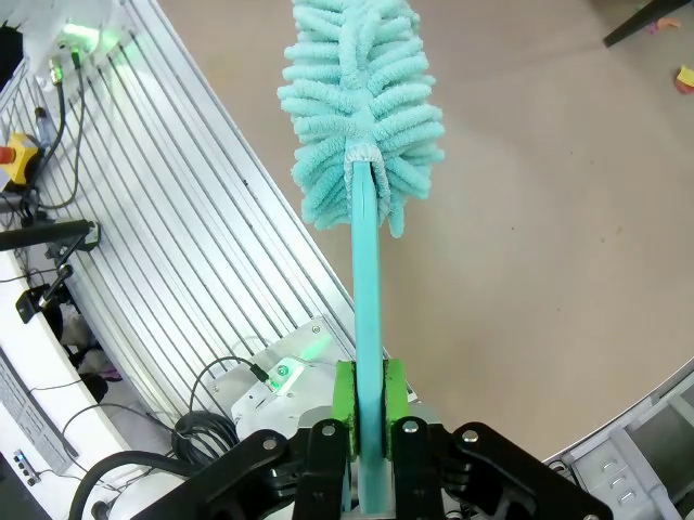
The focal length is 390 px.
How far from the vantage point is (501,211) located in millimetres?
369

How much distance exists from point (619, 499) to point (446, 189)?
4.673 ft

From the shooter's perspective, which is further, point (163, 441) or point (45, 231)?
point (163, 441)

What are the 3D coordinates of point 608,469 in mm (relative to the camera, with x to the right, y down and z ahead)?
(1019, 777, 1119)

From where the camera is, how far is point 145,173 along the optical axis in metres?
0.56

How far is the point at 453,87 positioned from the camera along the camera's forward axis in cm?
35.1

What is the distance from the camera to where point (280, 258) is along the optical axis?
1.829 feet

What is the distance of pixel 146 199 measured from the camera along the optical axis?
1.872 feet

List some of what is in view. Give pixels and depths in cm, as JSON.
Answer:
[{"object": "flat teal handle", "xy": [368, 282], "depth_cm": 13.1}]

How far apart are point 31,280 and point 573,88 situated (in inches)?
34.38

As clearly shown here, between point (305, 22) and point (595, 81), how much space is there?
1.160 ft

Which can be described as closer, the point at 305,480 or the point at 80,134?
the point at 305,480

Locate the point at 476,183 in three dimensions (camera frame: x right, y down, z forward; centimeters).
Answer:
(13.1, -8.4, 36.8)

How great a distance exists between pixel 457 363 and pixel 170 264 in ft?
1.49

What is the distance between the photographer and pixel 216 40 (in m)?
0.37

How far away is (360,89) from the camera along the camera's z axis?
0.13 m

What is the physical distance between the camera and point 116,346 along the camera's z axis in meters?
0.64

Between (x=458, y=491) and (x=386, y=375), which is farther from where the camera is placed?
(x=386, y=375)
